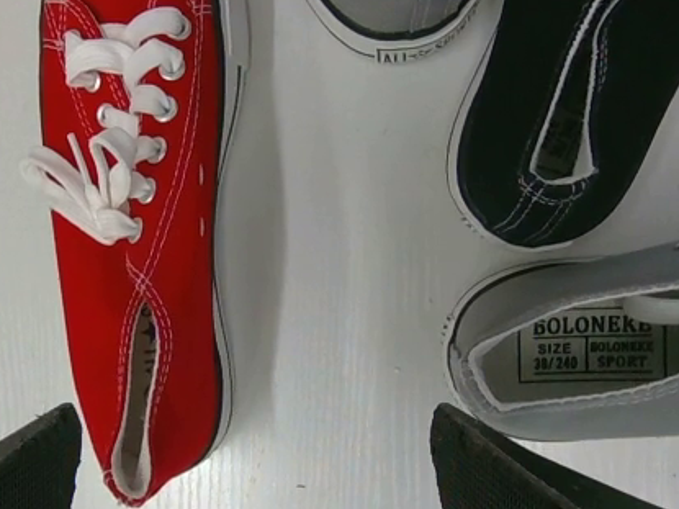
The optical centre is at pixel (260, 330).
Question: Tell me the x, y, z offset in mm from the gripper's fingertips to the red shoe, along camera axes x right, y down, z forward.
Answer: (-41, -134, 87)

